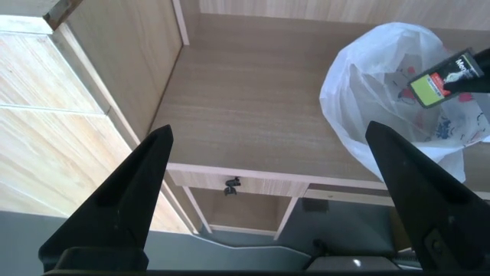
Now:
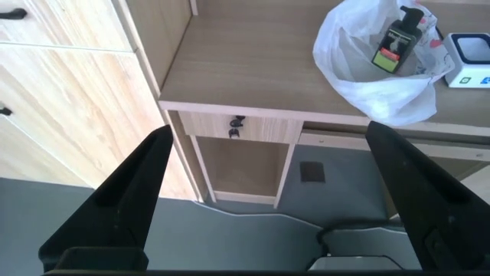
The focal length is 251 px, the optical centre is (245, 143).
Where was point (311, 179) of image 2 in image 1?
[315, 209]
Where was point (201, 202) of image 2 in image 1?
[196, 234]
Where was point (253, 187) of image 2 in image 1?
[251, 220]
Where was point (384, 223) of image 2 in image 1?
[393, 257]
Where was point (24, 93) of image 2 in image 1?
out of view
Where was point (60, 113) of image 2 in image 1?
[28, 163]
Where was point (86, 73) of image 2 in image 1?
[51, 131]
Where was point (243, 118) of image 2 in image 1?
[241, 178]
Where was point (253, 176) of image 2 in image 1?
[252, 208]
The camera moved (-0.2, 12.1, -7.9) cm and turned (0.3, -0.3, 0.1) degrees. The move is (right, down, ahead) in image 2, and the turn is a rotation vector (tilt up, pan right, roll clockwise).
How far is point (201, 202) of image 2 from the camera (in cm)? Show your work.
Match in image 1: (196, 234)
Lens distortion: small
With the camera's turn undone = (196, 234) rotated by (-0.3, 0.3, -0.1) degrees = (197, 235)
Parallax in y = 235 − 202 = 33 px
Pixels from centre = 235 − 143 = 92 px
Depth = (focal length × move down − pixels from centre × move ahead) / parallax = (251 × 12.1 − 92 × (-7.9)) / 33 = (3037.1 − (-726.8)) / 33 = 3763.9 / 33 = 114.1 cm
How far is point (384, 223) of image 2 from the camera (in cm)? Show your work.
Match in image 1: (393, 257)
Lens distortion: small
With the camera's turn undone = (393, 257) rotated by (-0.3, 0.3, -0.1) degrees = (395, 259)
Parallax in y = 259 − 223 = 36 px
Pixels from centre = 259 − 143 = 116 px
Depth = (focal length × move down − pixels from centre × move ahead) / parallax = (251 × 12.1 − 116 × (-7.9)) / 36 = (3037.1 − (-916.4)) / 36 = 3953.5 / 36 = 109.8 cm
